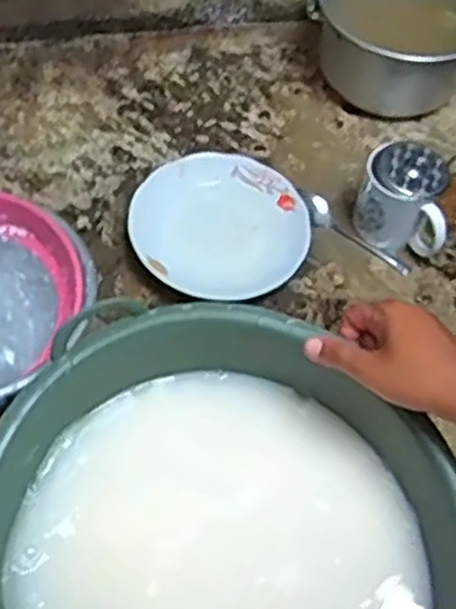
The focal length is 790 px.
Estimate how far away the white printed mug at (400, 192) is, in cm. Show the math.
Opposite edges: (398, 140), (398, 256)
Real size ≈ 12.8 cm
Size in pixels = 256 − 140 = 116 px
Distance from the camera = focal length × real size ÷ size in pixels = 790 × 12.8 ÷ 116 = 87.2 cm
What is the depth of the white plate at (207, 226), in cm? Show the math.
Opposite edges: (126, 226), (312, 226)
Real size ≈ 20.7 cm
Size in pixels = 312 − 126 = 186 px
Distance from the camera = focal length × real size ÷ size in pixels = 790 × 20.7 ÷ 186 = 87.9 cm
